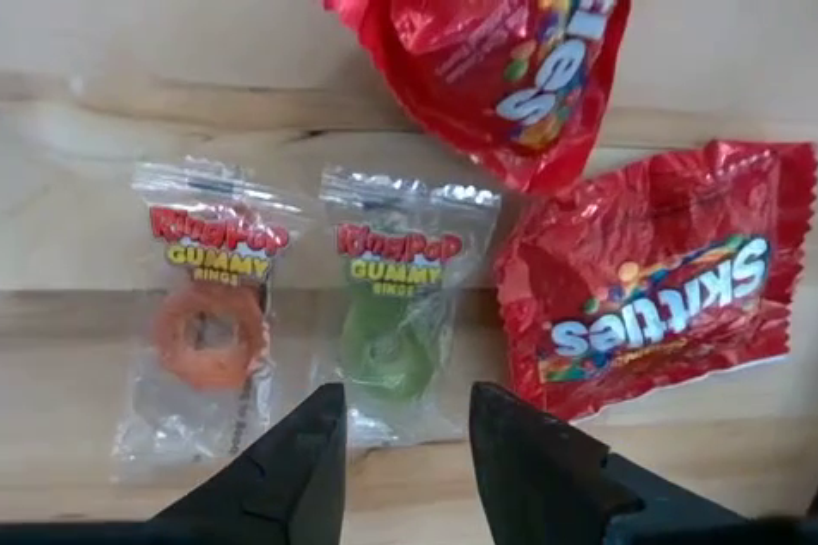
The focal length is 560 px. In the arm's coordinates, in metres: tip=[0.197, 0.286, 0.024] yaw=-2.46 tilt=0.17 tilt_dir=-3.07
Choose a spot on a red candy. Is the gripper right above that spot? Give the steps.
Red candy: pixel (648, 265)
Going straight down, the gripper lands at: (390, 332)
Error right in the picture ≈ 0.064 m
Error up in the picture ≈ 0.015 m
Picture right, in the arm's axes = (cos(yaw), sin(yaw)) = (cos(-2.46), sin(-2.46)) = (-0.777, -0.630)
Picture up, in the arm's axes = (-sin(yaw), cos(yaw)) = (0.630, -0.777)
Move = error right × picture right + error up × picture up = 0.064 × (-0.777, -0.630) + 0.015 × (0.630, -0.777) = (-0.040, -0.052) m
New position = tip + move = (0.197, 0.286) + (-0.040, -0.052) = (0.157, 0.234) m
Distance to move = √((-0.040)² + (-0.052)²) = 0.066 m
Lined up (within 0.02 m)? 0.066 ≥ 0.02, so no
